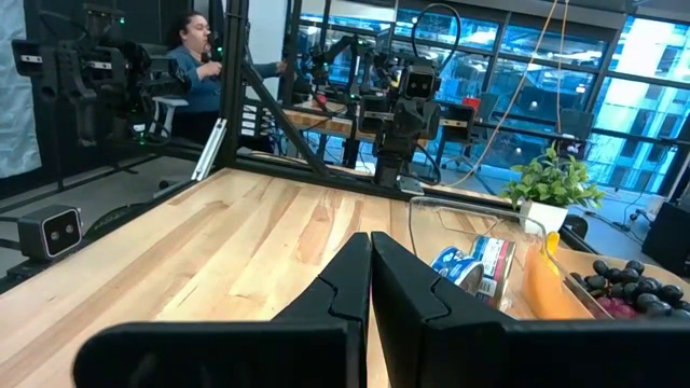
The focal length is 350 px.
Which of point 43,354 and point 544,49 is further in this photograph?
point 544,49

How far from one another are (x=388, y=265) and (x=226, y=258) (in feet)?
1.306

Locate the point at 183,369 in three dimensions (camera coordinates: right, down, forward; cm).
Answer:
(-1.6, 1.8, 3.6)

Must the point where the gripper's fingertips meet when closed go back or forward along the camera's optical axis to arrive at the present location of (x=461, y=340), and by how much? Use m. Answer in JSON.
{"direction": "back", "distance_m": 0.064}

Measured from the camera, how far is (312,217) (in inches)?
23.86

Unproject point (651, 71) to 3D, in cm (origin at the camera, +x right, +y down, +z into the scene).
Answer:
(357.9, -140.1, 402.0)

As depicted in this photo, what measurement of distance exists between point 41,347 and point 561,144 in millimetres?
4887

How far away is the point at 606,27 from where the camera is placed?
3942 mm

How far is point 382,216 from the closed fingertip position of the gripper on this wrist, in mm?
561

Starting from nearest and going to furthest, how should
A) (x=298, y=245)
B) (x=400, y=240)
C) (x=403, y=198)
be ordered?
(x=298, y=245), (x=400, y=240), (x=403, y=198)

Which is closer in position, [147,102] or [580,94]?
[147,102]

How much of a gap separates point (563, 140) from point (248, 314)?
472.8 cm

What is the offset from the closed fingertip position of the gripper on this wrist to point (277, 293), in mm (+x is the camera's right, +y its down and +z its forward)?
(-83, 94, 281)

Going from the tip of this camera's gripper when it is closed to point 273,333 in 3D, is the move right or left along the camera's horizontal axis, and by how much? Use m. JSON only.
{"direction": "left", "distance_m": 0.017}

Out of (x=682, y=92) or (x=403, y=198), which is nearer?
(x=403, y=198)

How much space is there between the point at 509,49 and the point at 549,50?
457mm

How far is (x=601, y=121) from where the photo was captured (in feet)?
13.823

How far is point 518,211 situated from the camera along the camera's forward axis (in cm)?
75.7

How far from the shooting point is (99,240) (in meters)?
0.428

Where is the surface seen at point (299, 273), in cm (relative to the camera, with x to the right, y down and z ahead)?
(-5.5, 10.0, 43.6)

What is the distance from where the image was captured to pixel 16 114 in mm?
2098

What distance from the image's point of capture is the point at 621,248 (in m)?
3.215

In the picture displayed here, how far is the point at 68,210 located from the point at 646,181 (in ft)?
18.572

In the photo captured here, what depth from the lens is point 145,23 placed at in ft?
8.892

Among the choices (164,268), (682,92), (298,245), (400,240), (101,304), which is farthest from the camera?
(682,92)

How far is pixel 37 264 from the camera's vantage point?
0.358 meters

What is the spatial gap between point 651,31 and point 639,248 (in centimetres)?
251.4
